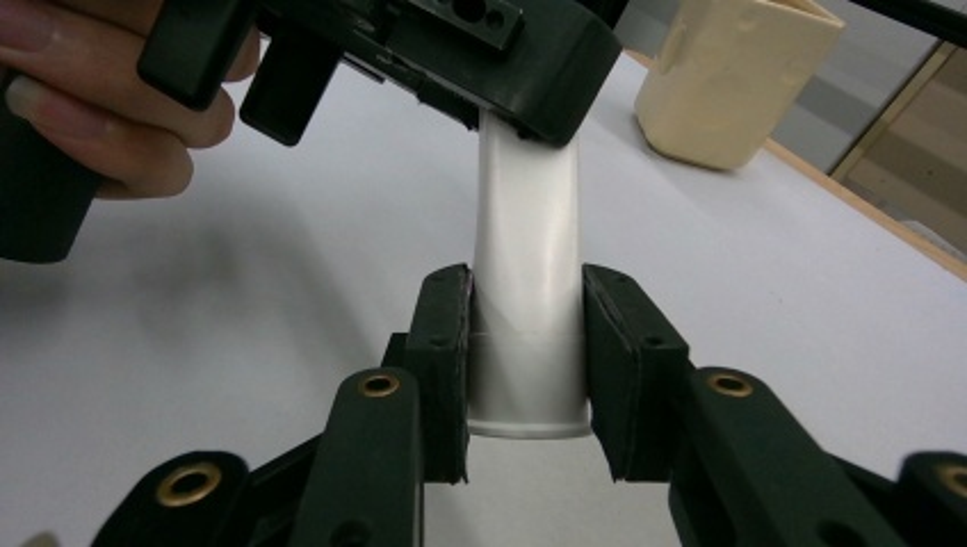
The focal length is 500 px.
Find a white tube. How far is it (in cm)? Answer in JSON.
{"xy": [525, 374], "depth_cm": 8.4}
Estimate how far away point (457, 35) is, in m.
0.081
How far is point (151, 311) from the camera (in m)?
0.170
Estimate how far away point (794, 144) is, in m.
1.326
